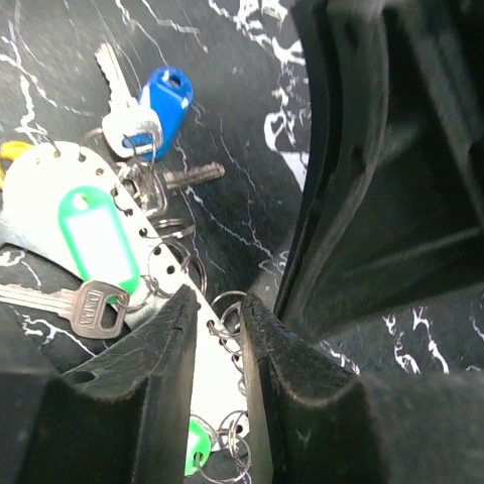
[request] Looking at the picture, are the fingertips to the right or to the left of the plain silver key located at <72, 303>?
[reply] right
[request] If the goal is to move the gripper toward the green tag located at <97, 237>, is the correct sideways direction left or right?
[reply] left
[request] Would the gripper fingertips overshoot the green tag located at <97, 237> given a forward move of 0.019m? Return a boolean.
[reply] false
